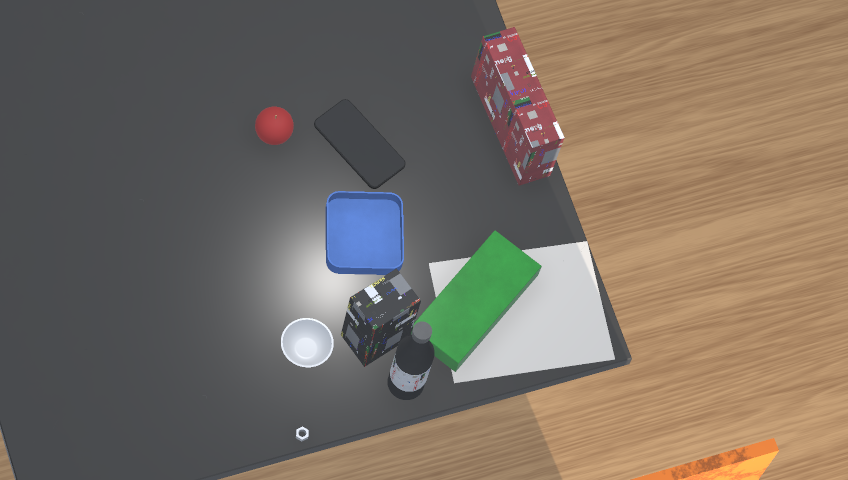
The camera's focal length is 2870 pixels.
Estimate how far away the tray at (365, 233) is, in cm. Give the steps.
Real span: about 12.7 cm
Edges: (326, 233), (403, 233)
Span in the image = 403 - 326 = 77 px
Depth = focal length * real span / span in the image = 2870 * 12.7 / 77 = 473.4 cm
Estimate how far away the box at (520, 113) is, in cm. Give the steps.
Real span: about 25.5 cm
Edges: (486, 36), (547, 175)
Span in the image = sqrt((547 - 486)^2 + (175 - 36)^2) = 152 px
Depth = focal length * real span / span in the image = 2870 * 25.5 / 152 = 481.5 cm
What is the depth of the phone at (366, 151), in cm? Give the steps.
Real span: about 15.6 cm
Edges: (329, 110), (390, 177)
Span in the image = sqrt((390 - 329)^2 + (177 - 110)^2) = 91 px
Depth = focal length * real span / span in the image = 2870 * 15.6 / 91 = 492.0 cm
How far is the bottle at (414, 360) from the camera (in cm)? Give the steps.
Real span: about 5.6 cm
Edges: (395, 355), (430, 365)
Span in the image = sqrt((430 - 395)^2 + (365 - 355)^2) = 36 px
Depth = focal length * real span / span in the image = 2870 * 5.6 / 36 = 446.4 cm
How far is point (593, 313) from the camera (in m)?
4.72
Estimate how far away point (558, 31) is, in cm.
565.0
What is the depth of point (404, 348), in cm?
447.8
